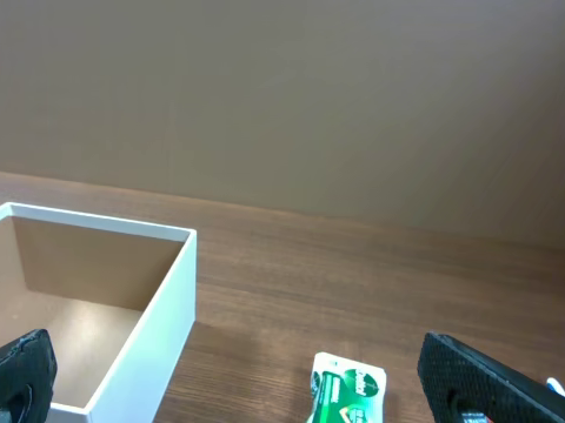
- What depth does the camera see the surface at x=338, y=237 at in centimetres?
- Estimated at 57.2 cm.
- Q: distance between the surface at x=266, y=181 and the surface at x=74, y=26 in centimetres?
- approx 37.3 cm
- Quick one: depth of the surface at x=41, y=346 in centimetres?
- That's 8.3 cm.
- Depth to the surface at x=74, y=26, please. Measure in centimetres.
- 53.9 cm or so.
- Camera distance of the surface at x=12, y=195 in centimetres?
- Looks like 56.9 cm.
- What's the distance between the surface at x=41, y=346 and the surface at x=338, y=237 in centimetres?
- The distance is about 50.8 cm.
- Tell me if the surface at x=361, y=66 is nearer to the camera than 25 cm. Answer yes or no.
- no
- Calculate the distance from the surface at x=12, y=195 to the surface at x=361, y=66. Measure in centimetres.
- Just about 56.9 cm.
